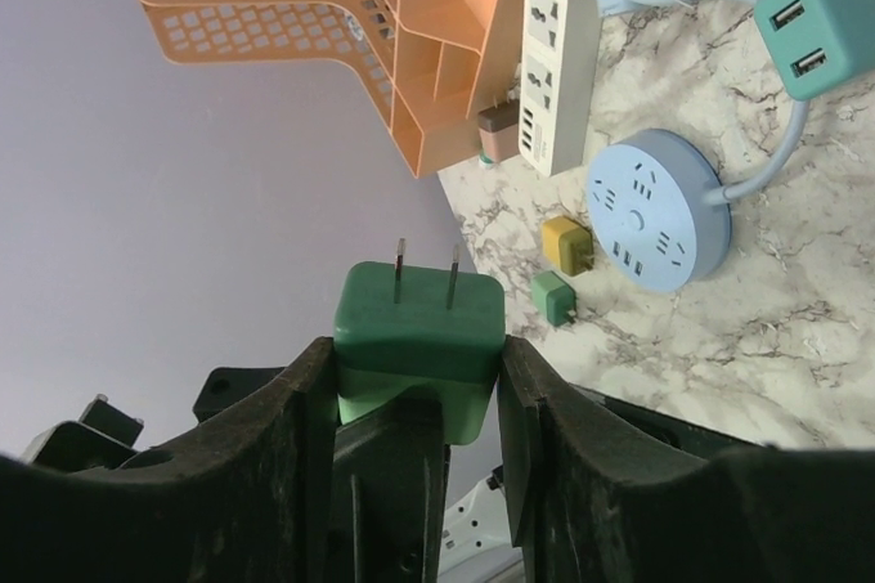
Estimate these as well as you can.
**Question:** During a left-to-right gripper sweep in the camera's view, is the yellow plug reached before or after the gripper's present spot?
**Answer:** After

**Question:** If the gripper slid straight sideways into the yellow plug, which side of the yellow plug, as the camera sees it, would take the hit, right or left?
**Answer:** Left

